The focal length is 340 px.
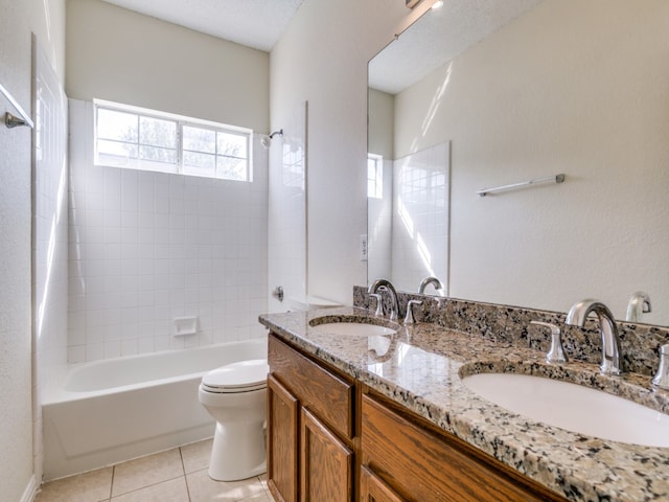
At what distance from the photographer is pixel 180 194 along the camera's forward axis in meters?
2.65

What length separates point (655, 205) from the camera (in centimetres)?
76

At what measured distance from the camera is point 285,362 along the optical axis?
1.29 metres

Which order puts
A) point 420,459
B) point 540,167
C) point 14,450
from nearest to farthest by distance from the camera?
point 420,459, point 540,167, point 14,450

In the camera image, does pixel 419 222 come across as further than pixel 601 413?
Yes

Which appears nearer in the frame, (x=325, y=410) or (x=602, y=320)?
(x=602, y=320)

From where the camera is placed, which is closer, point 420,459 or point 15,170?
point 420,459

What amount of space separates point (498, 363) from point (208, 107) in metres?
2.79

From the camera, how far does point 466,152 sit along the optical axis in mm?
1218

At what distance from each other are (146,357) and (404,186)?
7.29ft

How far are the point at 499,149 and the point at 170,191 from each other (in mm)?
2355

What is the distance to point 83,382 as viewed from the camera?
2.21 metres

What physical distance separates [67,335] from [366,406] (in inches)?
93.3

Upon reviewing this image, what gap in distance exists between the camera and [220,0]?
230 cm

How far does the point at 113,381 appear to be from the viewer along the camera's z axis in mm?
2350

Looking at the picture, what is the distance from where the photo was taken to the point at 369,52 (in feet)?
5.61

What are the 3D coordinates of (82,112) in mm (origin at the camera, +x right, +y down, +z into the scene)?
(-1726, -947, 2301)

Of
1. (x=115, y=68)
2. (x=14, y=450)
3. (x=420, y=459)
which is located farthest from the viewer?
(x=115, y=68)

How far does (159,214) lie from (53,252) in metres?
0.73

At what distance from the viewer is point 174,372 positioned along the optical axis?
2.57 meters

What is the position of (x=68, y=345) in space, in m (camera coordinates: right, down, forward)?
(-1.79, 0.64, 2.27)

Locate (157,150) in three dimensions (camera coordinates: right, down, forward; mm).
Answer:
(-1385, -789, 2631)

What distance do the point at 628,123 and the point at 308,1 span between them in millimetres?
2183
